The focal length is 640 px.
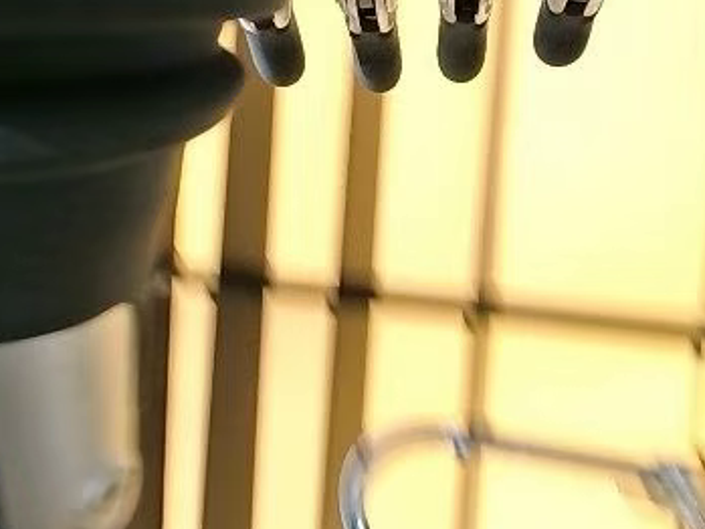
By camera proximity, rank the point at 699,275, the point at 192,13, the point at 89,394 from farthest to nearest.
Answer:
the point at 699,275
the point at 89,394
the point at 192,13

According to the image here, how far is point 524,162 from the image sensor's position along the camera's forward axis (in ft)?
2.15

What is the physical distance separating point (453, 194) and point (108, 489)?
23.96 inches

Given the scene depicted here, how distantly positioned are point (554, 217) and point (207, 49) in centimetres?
61.9

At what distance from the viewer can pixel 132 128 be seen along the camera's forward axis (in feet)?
0.23

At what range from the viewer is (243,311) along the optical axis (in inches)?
30.72

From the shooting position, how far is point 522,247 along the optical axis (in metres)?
0.66

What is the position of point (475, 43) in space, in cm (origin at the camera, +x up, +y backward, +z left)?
(5.9, -16.7, -3.3)

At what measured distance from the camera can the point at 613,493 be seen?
0.63 meters

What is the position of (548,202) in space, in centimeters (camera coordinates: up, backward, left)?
(6.4, -65.1, -20.3)

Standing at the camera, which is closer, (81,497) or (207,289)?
(81,497)

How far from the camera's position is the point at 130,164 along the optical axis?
0.07 metres

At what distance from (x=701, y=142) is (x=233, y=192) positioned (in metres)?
0.51

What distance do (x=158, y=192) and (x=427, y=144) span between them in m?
0.63

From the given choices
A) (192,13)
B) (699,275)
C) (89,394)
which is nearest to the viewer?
(192,13)

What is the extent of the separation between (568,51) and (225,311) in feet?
2.20

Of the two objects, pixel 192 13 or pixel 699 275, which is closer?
pixel 192 13

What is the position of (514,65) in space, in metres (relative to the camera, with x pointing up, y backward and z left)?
(0.207, -0.652, -0.168)

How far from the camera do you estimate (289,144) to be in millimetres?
745

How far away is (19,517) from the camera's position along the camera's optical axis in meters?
0.10

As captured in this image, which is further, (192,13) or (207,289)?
(207,289)

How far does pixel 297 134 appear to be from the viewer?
740mm

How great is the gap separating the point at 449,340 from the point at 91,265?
2.085ft
